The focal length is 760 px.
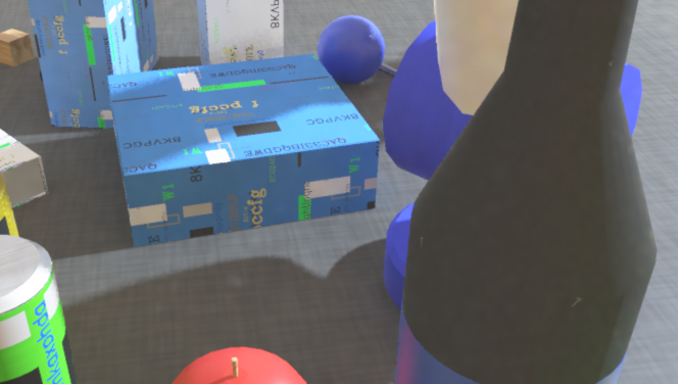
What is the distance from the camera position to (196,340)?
45.8 centimetres

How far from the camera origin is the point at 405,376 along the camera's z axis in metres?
0.27

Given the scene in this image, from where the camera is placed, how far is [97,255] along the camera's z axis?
1.716 ft

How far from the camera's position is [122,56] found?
26.38 inches

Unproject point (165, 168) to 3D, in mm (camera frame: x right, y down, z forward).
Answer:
(-116, -16, 508)

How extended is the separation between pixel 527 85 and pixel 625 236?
5.2cm

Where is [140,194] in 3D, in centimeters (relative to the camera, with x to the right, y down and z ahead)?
(-13.5, 0.2, 51.1)

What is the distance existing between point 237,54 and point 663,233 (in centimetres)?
41.3

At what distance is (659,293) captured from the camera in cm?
51.1

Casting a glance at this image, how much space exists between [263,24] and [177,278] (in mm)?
319

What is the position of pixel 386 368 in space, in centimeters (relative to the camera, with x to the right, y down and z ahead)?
(2.8, 10.3, 44.5)

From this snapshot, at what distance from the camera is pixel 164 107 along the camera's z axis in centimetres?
58.2

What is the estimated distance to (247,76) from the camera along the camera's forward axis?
0.64 meters

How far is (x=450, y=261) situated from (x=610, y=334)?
0.05 m

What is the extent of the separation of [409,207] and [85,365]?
232mm

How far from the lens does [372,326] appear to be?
474mm

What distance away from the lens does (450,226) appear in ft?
0.74
